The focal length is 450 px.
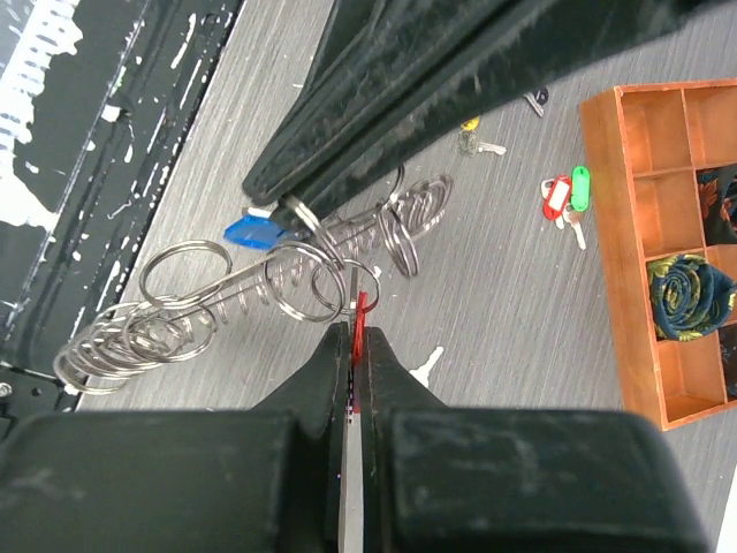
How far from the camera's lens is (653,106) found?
485 mm

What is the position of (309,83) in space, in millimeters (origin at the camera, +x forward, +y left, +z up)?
(105, 12, 46)

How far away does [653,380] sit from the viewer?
451 mm

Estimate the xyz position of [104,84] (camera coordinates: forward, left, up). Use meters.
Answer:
(0.349, 0.201, 0.154)

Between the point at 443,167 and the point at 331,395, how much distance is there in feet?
1.251

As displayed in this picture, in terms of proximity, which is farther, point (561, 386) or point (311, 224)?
point (561, 386)

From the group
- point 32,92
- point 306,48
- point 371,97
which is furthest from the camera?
point 306,48

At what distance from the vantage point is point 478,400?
0.444m

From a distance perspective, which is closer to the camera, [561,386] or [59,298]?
[59,298]

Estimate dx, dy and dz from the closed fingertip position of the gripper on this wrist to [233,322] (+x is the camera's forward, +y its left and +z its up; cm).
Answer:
(22.9, 10.6, -1.6)

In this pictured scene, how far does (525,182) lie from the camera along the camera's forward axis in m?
0.462

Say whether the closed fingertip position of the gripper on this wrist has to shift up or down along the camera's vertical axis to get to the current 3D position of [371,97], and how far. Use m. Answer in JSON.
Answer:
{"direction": "up", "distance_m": 0.051}

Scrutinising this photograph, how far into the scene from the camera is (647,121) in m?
0.496

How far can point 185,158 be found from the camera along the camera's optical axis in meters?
0.368

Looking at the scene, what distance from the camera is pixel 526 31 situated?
74 mm

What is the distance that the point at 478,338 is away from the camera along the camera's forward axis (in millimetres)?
444

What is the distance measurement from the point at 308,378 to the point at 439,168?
370mm

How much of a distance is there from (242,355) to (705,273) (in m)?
0.466

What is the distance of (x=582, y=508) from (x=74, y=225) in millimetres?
397

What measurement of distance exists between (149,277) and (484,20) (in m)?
0.345

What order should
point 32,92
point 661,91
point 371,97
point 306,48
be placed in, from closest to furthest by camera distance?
point 371,97
point 32,92
point 306,48
point 661,91

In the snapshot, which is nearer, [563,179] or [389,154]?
[389,154]

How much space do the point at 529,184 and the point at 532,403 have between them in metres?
0.225

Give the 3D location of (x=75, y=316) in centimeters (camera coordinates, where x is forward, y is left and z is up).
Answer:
(34.4, 22.0, -2.7)

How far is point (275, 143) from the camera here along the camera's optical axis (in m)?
0.094

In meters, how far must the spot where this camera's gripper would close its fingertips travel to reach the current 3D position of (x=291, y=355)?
0.254

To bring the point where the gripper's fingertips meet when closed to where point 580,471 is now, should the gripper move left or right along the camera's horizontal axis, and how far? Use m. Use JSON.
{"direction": "right", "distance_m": 0.018}
